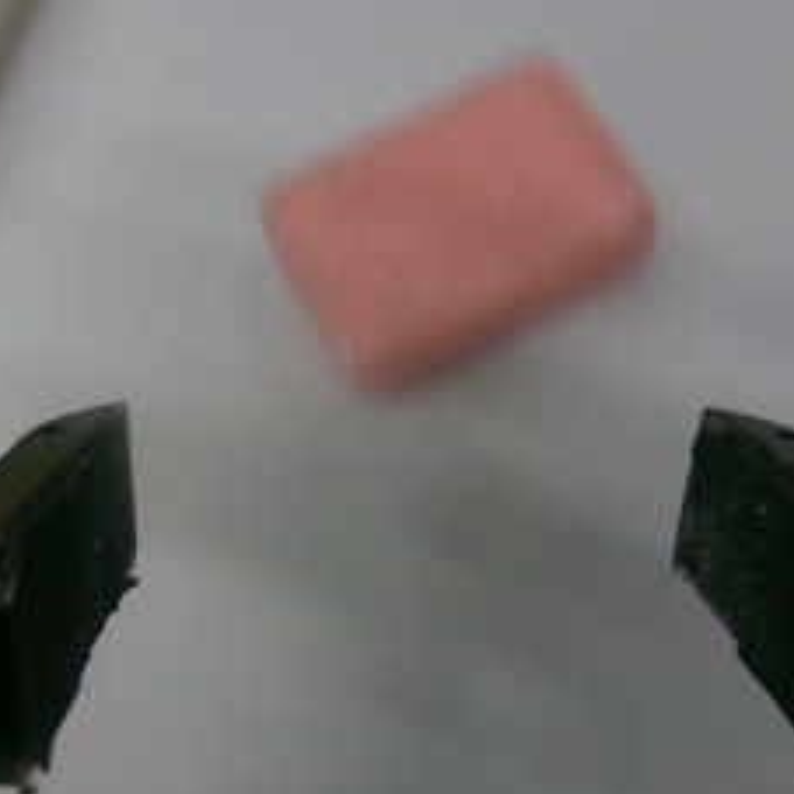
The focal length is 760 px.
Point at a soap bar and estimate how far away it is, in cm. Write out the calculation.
Position in the image: (473, 215)
Edges: (306, 303), (612, 141)
Size in the image = sqrt((612 - 306)^2 + (303 - 141)^2) = 346 px
Physical size ≈ 7.5 cm
Depth = focal length * physical size / size in the image = 760 * 7.5 / 346 = 16.5 cm
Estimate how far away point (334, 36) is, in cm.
21.1
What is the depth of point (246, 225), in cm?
20.0
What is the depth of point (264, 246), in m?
0.198
